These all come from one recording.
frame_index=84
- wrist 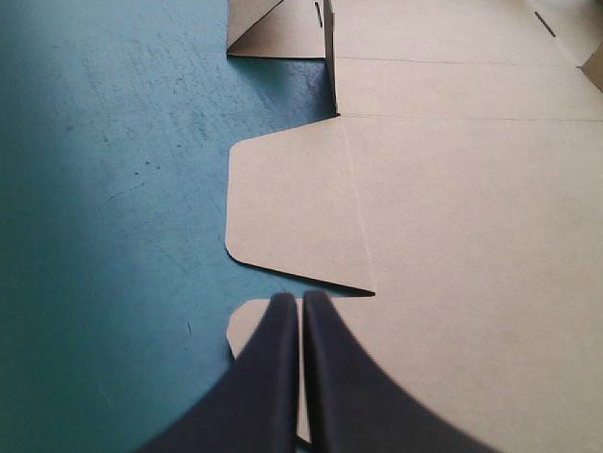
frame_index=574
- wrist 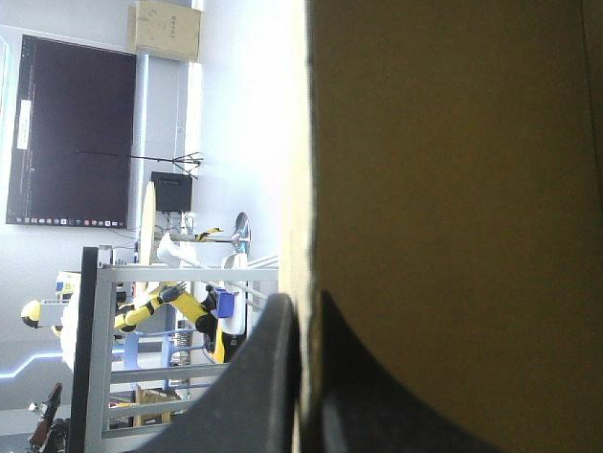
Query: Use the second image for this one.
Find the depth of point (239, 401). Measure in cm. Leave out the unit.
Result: 7.3
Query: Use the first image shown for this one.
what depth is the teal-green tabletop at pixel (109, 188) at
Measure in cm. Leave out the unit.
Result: 35.5
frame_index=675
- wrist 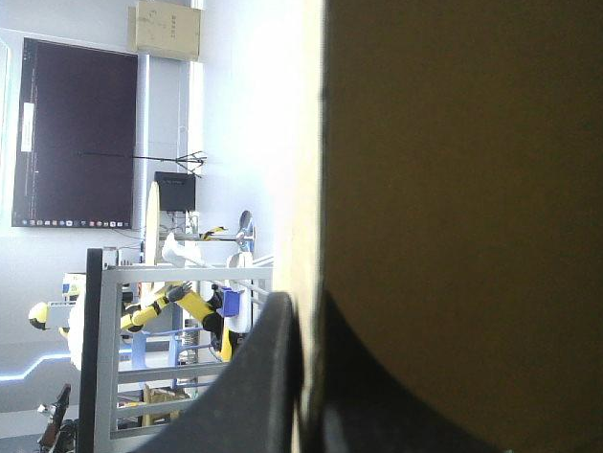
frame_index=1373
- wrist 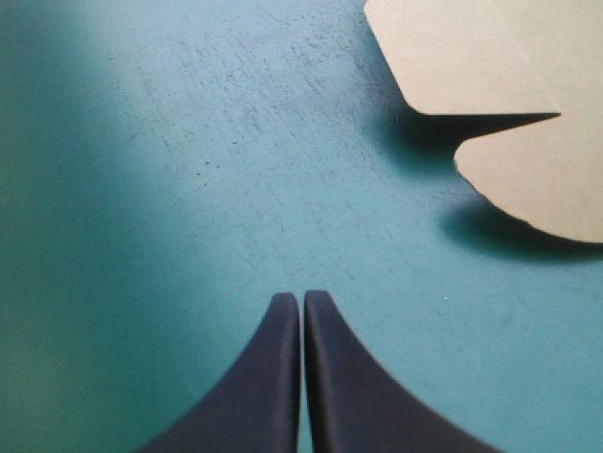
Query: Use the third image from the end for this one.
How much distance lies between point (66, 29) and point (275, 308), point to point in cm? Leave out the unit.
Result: 591.2
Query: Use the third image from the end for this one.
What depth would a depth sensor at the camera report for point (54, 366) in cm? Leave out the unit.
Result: 502.7
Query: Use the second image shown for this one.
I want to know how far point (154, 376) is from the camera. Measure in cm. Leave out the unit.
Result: 252.4
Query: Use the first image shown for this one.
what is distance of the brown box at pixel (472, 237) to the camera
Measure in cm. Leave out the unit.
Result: 35.1
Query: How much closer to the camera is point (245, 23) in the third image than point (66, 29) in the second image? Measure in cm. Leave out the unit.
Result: 107.9
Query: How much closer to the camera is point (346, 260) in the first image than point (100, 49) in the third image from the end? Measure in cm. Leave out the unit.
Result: 480.6
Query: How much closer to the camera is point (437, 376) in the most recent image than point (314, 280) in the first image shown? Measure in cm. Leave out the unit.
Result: 4.7
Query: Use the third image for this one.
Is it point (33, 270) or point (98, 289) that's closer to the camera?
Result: point (98, 289)
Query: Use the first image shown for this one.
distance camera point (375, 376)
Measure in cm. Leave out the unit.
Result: 8.0
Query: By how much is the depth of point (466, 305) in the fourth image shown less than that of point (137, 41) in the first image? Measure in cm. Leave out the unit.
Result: 18.9
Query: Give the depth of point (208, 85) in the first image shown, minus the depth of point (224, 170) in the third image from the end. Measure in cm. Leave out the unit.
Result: -382.5
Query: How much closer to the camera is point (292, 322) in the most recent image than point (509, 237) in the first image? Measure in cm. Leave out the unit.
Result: 25.3
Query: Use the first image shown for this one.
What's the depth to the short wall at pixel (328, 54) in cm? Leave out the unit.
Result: 45.4
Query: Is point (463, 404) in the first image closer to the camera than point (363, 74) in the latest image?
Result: yep
